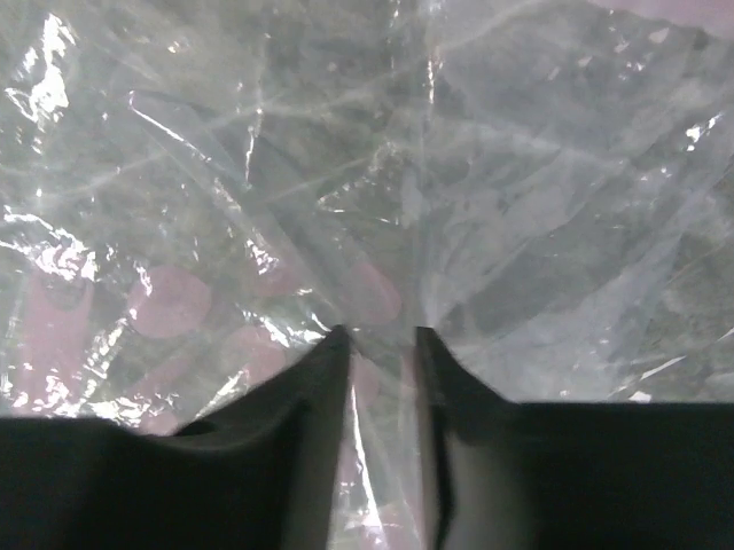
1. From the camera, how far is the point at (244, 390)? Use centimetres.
21.9 centimetres
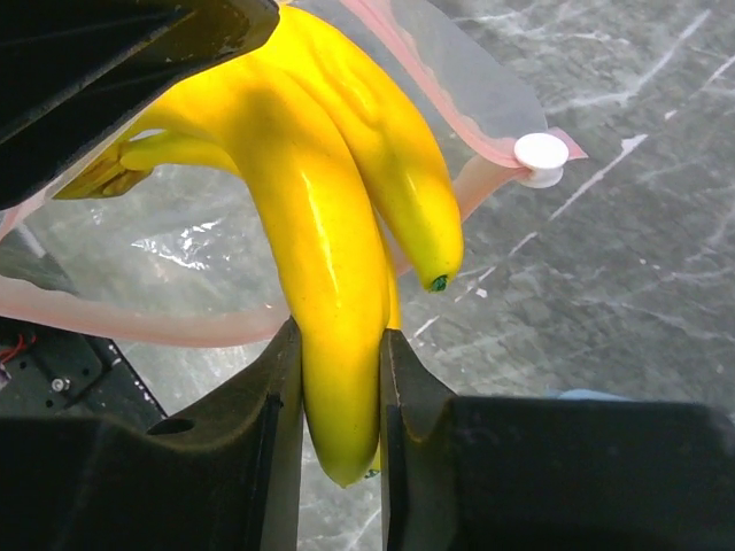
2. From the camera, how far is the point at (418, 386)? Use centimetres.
9.4 centimetres
